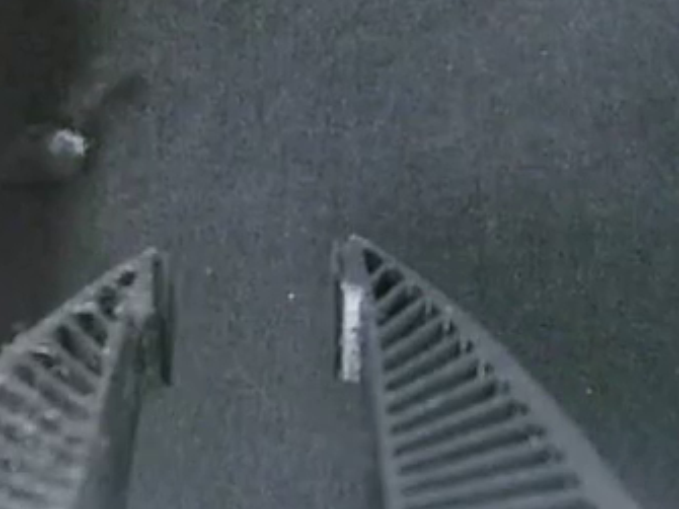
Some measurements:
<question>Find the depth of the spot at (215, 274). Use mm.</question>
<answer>Estimated at 191 mm.</answer>
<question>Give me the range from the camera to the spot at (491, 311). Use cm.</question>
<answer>Maybe 19.9 cm.</answer>
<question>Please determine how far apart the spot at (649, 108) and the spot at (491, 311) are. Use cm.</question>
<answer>Looks like 5.9 cm.</answer>
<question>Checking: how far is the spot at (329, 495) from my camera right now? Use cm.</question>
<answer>About 18.9 cm from the camera.</answer>
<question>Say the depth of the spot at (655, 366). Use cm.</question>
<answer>Somewhere near 20.2 cm.</answer>
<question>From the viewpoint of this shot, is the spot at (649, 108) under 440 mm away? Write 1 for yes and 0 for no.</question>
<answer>1</answer>
